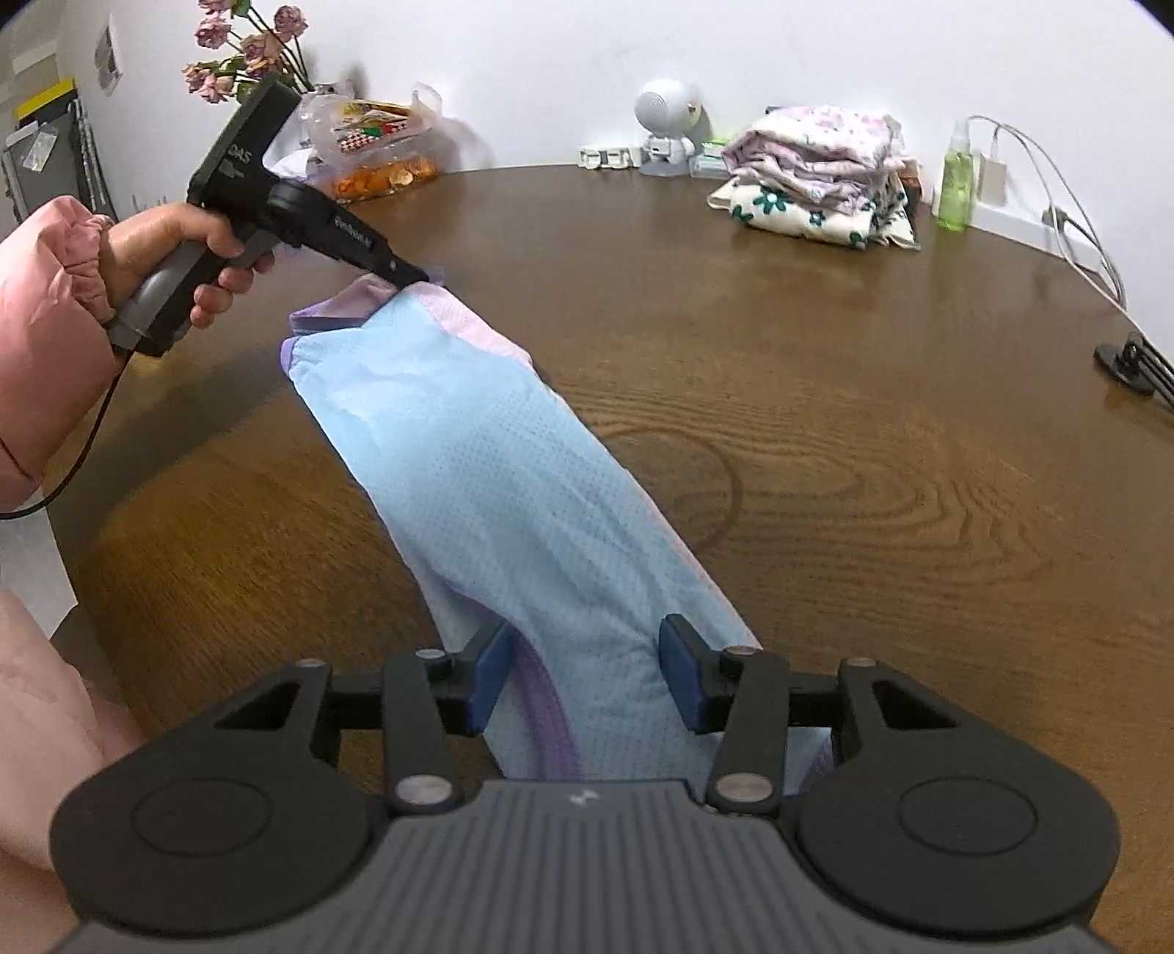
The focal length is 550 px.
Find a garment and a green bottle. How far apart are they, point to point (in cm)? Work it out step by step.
Garment: pixel (511, 514), depth ≈ 19.8 cm
Green bottle: pixel (955, 203), depth ≈ 41.0 cm
Difference in the image plane ≈ 51.4 cm
Depth difference = 41.0 - 19.8 = 21.2 cm
Total distance = √(difference in the image plane² + depth difference²) = √(51.4² + 21.2²) = 55.6 cm
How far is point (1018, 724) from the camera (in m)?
0.126
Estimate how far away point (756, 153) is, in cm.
37.7
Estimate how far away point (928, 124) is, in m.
0.428
